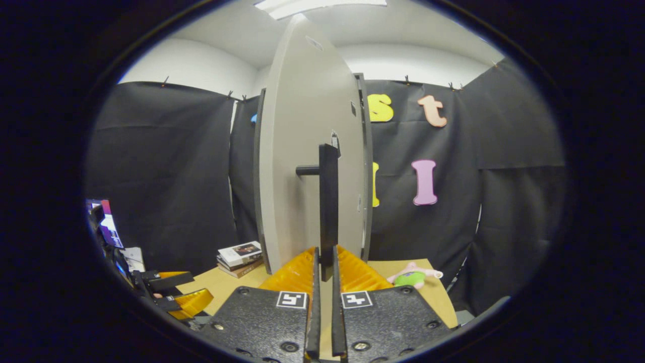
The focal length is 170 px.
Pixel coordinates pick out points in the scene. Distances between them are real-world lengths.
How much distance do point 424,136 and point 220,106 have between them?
4.743 ft

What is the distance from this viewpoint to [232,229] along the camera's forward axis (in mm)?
1012

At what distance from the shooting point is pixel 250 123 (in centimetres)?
103.7

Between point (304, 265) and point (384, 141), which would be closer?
point (304, 265)

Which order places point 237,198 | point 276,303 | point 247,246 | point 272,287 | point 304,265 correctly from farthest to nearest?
point 237,198
point 247,246
point 304,265
point 272,287
point 276,303

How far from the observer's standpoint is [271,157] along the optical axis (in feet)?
0.422

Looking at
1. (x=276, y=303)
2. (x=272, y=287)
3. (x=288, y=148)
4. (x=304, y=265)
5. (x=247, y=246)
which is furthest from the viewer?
(x=247, y=246)

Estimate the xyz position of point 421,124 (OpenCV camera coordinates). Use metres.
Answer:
(0.611, -0.435, 0.828)

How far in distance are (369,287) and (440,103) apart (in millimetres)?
1223

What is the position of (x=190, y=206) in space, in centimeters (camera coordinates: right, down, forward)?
(-87.6, 16.1, 79.2)

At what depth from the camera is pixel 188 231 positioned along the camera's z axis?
2.491ft

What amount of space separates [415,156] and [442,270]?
0.952 metres

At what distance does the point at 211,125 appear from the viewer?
0.887 metres

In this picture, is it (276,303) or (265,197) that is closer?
(276,303)

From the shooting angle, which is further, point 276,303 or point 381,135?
point 381,135

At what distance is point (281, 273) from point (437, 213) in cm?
101.8

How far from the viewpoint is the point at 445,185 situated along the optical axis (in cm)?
78.1

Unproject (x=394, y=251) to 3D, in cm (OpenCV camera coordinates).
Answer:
(45.9, 49.0, 90.4)

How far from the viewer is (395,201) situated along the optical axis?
905mm

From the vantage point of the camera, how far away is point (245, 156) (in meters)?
1.032

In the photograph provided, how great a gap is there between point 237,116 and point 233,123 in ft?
0.238

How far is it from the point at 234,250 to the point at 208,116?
40.36 inches

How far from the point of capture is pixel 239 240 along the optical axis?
3.576 feet
